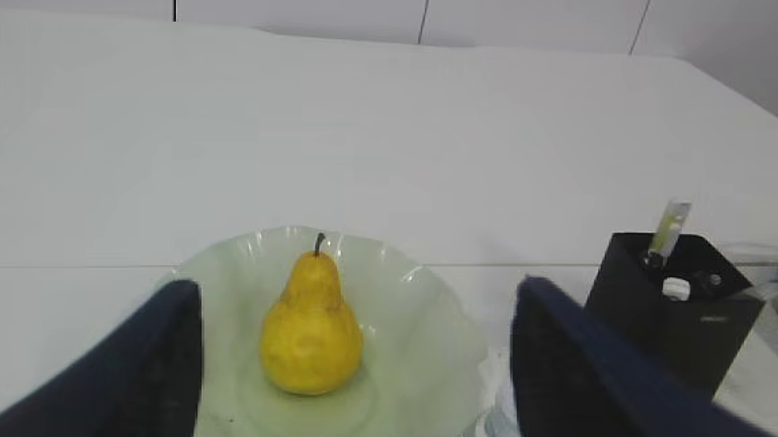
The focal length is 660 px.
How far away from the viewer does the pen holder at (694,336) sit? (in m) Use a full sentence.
The distance between the lens and the pen holder is 0.434 m.
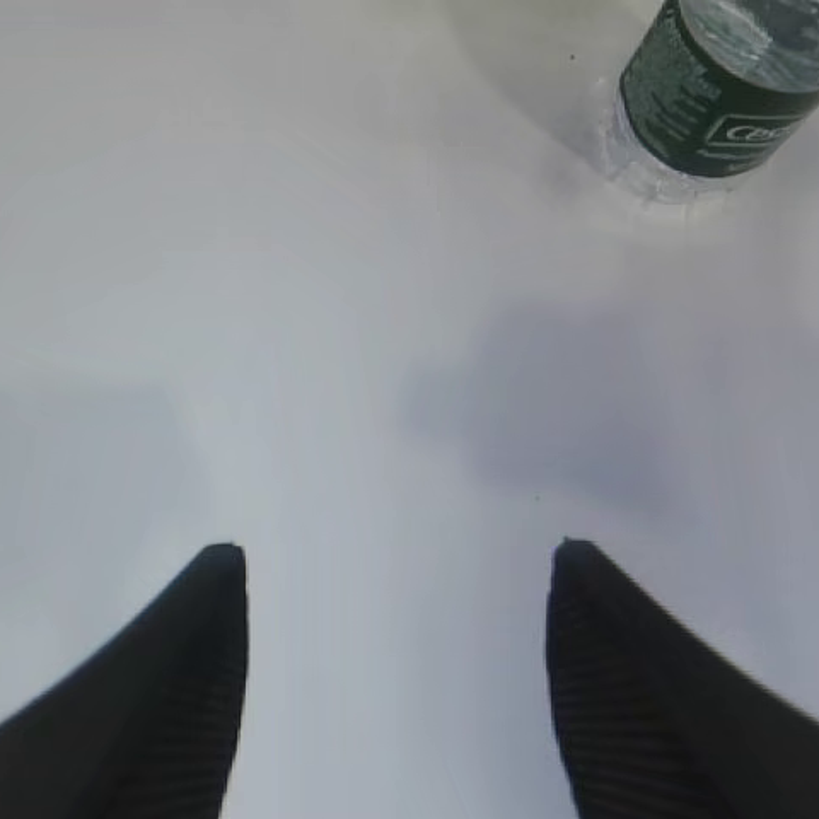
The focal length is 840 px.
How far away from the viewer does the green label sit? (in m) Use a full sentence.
The distance between the lens and the green label is 0.265 m.
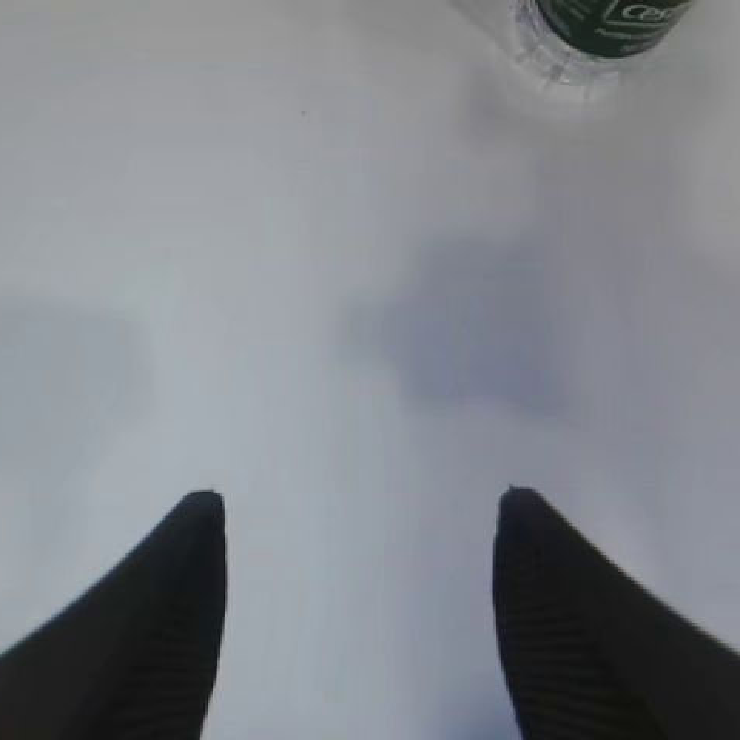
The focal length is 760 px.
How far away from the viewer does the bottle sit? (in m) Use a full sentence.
The distance between the lens and the bottle is 0.285 m.
